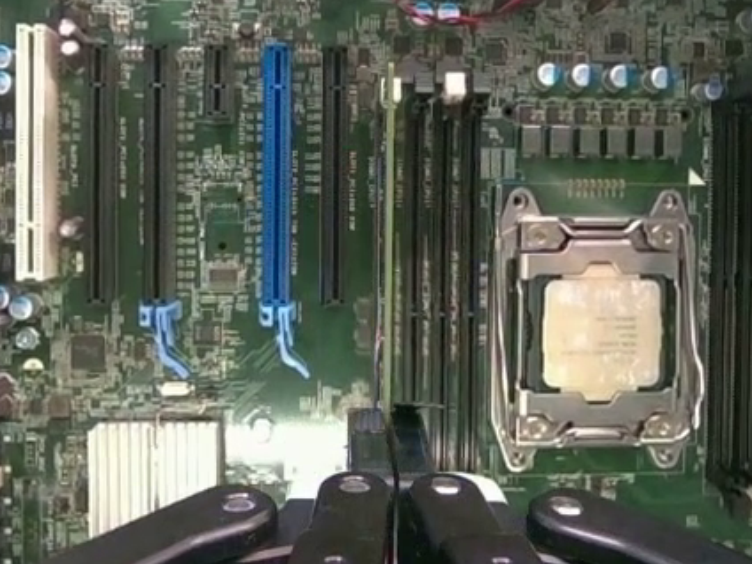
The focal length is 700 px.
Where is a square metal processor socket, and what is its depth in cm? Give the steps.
Pixel: (595, 329)
Edges: (603, 265), (603, 401)
Span in pixels = 401 - 265 = 136 px
Real span ≈ 4.9 cm
Depth = focal length * real span / span in pixels = 700 * 4.9 / 136 = 25.2 cm
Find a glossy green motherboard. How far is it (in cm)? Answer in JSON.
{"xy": [217, 222], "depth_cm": 24.9}
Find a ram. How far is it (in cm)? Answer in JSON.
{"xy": [385, 236], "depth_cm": 25.0}
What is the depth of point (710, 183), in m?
0.258
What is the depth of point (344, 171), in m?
0.250
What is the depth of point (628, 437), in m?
0.253
